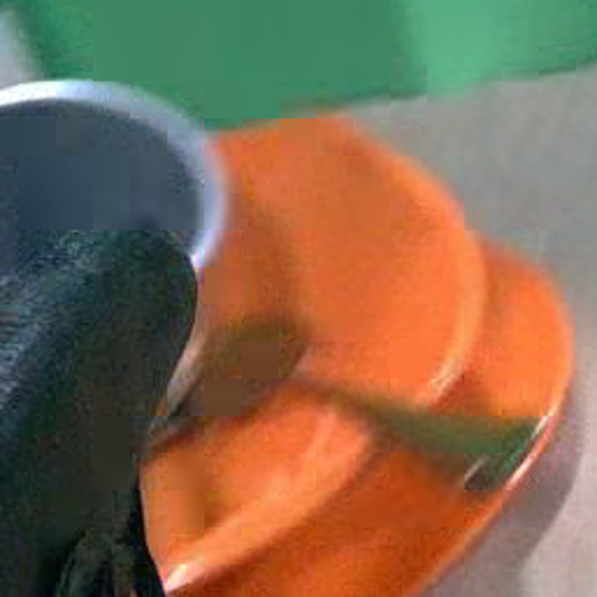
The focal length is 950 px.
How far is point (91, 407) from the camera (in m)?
0.075
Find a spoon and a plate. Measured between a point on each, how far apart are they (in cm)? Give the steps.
Spoon: pixel (254, 356), depth ≈ 28.1 cm
Plate: pixel (347, 240), depth ≈ 28.9 cm
Difference across the image ≈ 4.3 cm
Depth difference = 28.9 - 28.1 = 0.8 cm
Distance = sqrt(difference across the image^2 + depth difference^2) = sqrt(4.3^2 + 0.8^2) = 4.4 cm
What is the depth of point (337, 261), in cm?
28.8
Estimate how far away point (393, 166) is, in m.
0.292
